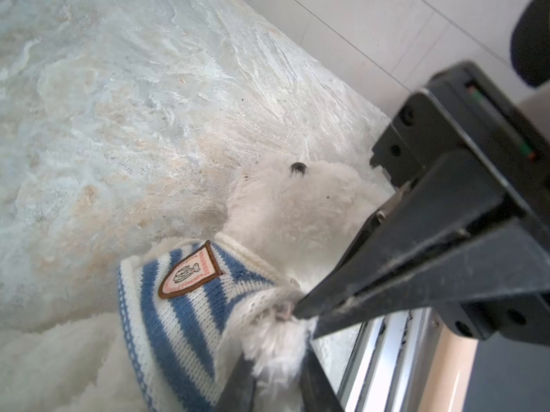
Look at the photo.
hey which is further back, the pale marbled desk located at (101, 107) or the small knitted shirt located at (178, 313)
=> The pale marbled desk.
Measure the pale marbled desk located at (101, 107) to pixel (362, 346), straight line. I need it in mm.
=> 423 mm.
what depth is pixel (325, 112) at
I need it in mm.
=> 471 mm.
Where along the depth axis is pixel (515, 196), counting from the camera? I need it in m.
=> 0.071 m.
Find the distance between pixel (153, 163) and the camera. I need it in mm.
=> 285 mm.
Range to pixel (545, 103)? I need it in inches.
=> 3.1 in.
